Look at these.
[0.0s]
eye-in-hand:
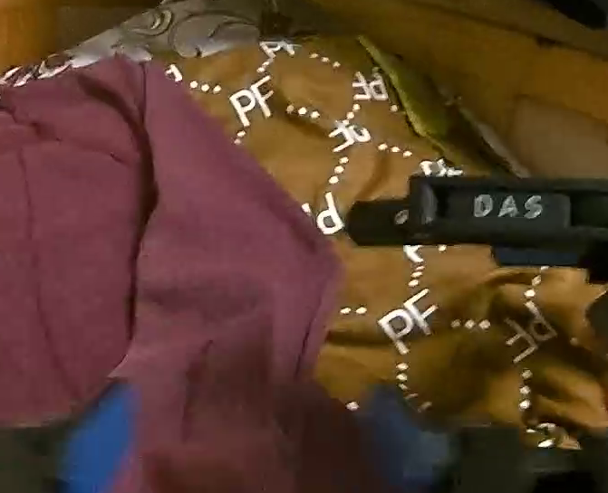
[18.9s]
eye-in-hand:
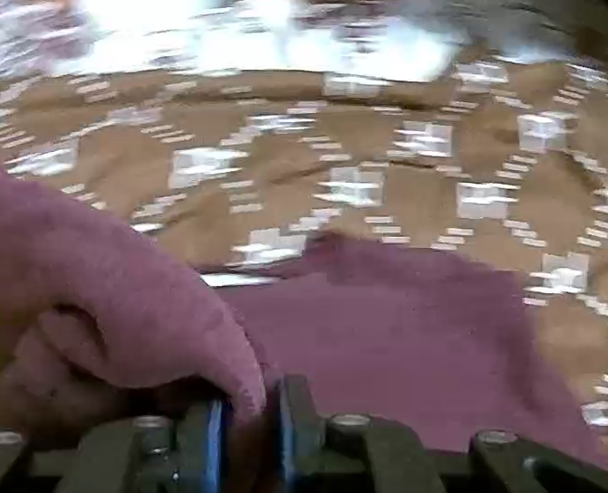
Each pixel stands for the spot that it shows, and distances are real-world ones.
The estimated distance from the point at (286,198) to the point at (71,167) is 12.4 cm.
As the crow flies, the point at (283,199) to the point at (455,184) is 11.6 cm.
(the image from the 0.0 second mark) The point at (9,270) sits 31.7 cm from the camera.
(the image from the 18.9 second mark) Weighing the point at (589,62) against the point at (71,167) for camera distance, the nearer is the point at (71,167).
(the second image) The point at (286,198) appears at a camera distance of 38.9 cm.
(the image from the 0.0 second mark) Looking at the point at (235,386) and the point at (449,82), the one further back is the point at (449,82).
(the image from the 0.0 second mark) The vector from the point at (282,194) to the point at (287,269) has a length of 5.6 cm.
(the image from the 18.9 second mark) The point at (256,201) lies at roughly 38.2 cm from the camera.
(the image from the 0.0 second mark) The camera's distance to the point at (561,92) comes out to 55.7 cm.
